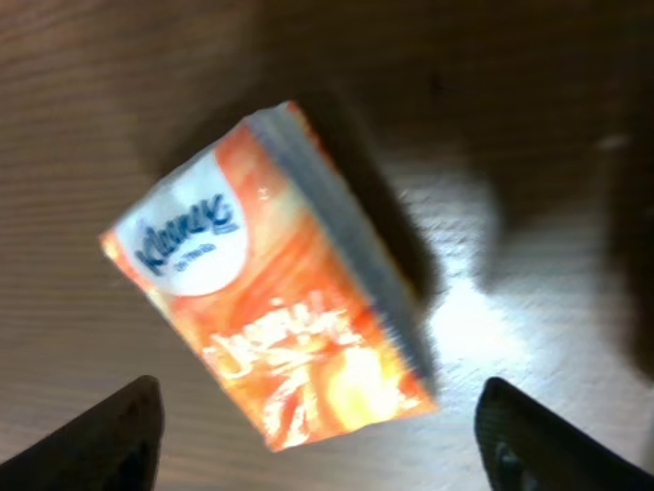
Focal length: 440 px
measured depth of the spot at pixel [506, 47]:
9 cm
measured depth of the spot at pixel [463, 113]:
9 cm
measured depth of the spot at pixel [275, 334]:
9 cm
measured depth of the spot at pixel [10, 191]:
14 cm
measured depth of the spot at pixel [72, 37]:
11 cm
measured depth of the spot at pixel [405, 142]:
10 cm
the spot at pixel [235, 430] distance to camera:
16 cm
